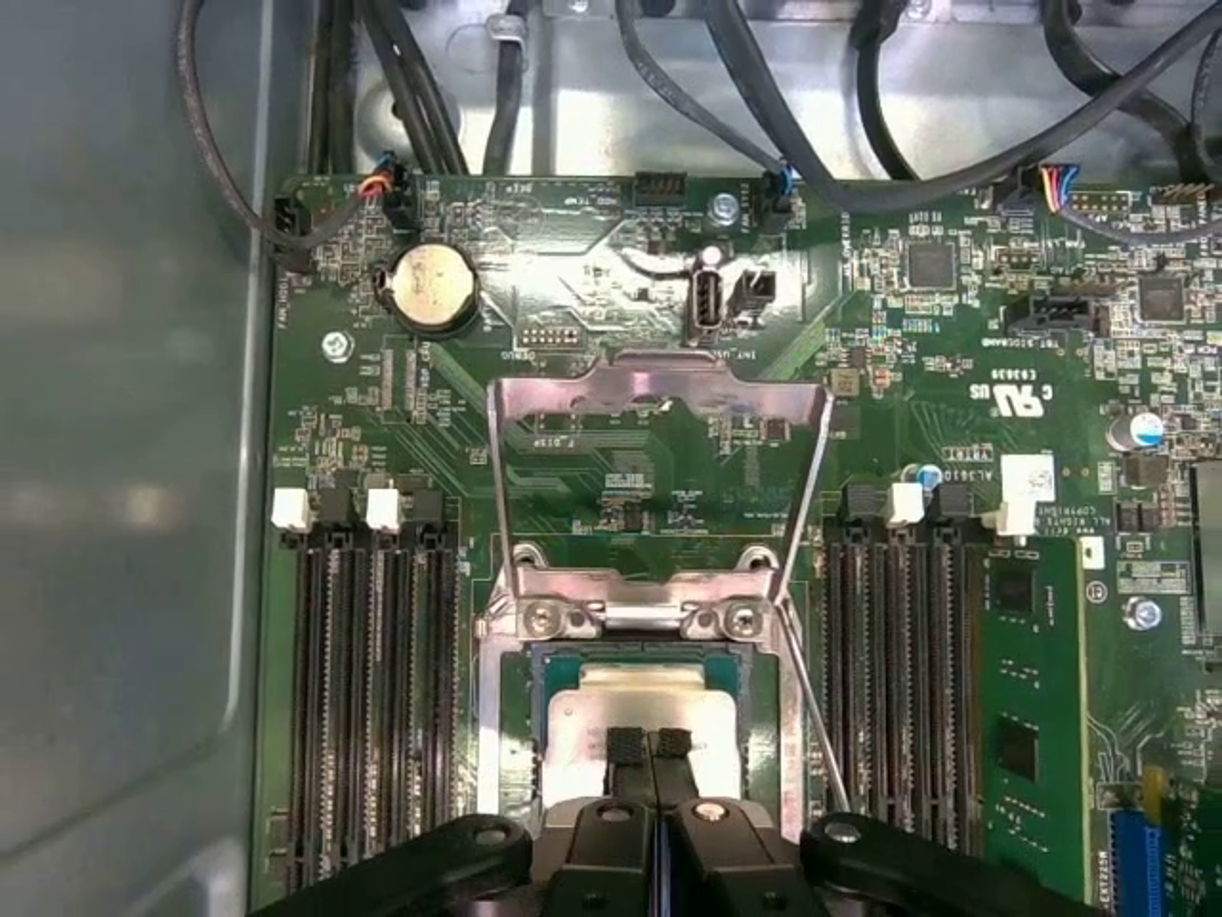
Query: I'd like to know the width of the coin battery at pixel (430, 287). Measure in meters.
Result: Just about 0.022 m.
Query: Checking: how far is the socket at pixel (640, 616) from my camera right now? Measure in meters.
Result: It's 0.174 m away.
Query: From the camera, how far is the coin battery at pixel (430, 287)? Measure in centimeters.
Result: 17.9 cm from the camera.
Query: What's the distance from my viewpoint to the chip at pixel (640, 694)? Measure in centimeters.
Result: Somewhere near 17.0 cm.
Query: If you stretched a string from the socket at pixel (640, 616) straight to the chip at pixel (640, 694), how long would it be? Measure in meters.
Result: Roughly 0.017 m.
